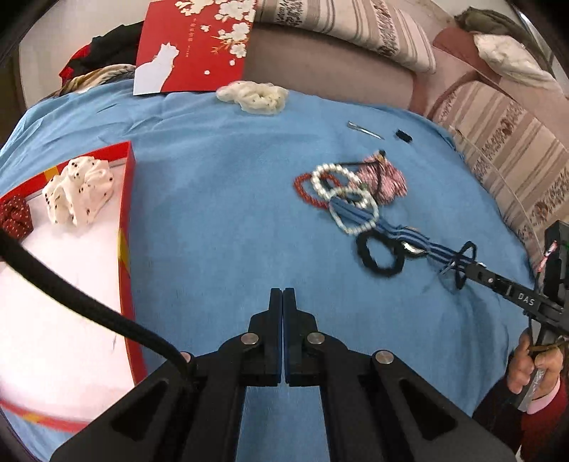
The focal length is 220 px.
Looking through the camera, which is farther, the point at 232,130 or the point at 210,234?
the point at 232,130

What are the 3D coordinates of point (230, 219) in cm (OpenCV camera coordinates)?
(-4.7, -1.8, 19.4)

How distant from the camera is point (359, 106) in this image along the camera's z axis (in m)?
0.502

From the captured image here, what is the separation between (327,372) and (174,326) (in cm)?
11.7

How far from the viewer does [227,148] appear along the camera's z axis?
9.60 inches

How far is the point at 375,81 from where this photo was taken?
477mm

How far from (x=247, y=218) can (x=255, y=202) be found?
2.2cm

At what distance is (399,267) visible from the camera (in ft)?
0.680

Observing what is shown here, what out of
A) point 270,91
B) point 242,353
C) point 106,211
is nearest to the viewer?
point 242,353

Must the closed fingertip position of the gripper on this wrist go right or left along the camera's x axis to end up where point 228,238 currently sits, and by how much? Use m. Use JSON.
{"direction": "left", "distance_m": 0.046}

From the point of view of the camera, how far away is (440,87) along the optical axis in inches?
19.42

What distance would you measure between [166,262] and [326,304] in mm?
133

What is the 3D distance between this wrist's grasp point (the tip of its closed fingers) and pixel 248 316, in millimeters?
37

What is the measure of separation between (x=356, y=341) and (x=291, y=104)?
421mm

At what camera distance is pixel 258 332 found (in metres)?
0.087

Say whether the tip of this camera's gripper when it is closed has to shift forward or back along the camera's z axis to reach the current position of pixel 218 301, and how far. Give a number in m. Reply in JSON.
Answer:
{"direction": "forward", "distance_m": 0.020}

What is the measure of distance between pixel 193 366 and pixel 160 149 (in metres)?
0.255

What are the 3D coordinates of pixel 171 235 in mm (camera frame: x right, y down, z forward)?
(-96, -3, 171)

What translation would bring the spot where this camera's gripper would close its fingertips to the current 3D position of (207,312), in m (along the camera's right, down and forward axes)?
(-0.054, 0.018, 0.014)

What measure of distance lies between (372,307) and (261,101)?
13.61 inches

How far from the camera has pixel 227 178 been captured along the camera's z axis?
219 millimetres

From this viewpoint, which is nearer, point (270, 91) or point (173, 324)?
point (173, 324)

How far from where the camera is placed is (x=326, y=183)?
253mm

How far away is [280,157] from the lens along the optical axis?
10.13 inches

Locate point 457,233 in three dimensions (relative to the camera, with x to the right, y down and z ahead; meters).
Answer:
(0.280, -0.009, 0.269)

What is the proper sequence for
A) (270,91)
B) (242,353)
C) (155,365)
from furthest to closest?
(270,91)
(155,365)
(242,353)

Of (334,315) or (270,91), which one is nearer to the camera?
(334,315)
